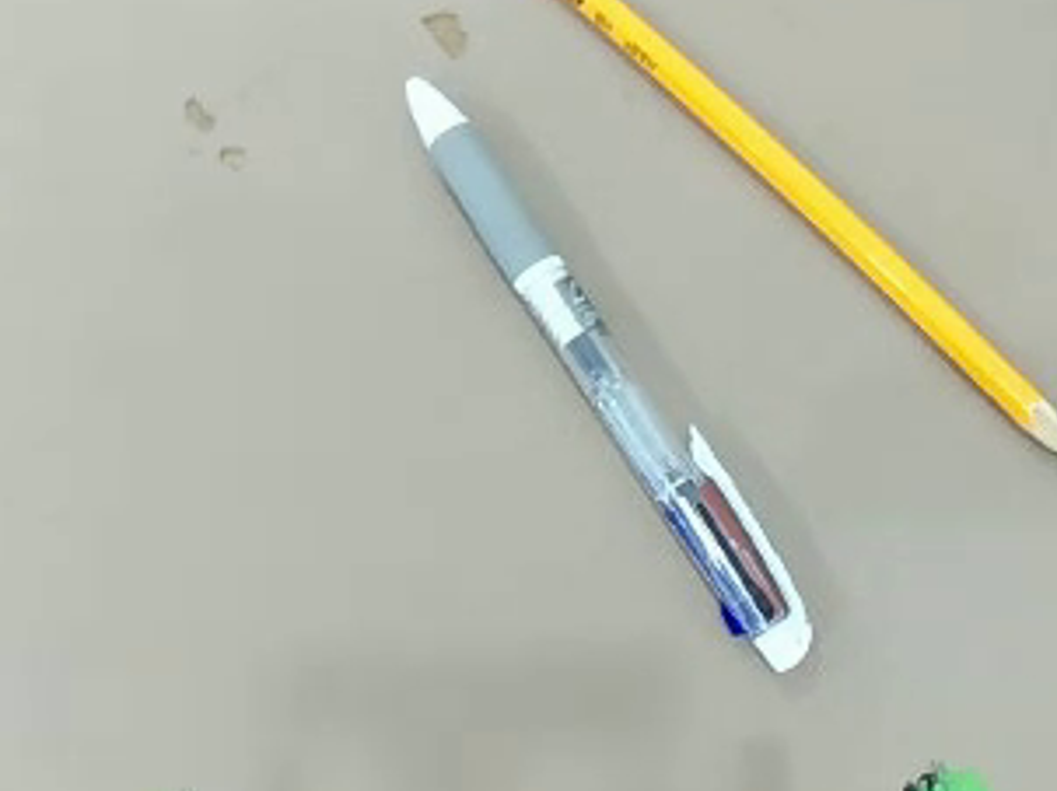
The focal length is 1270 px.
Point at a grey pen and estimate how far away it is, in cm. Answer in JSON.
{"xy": [722, 540], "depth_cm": 23.8}
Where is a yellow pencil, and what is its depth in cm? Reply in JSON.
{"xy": [631, 33], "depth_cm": 25.4}
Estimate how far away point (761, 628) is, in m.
0.23
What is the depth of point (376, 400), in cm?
25.7
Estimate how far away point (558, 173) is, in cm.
25.8
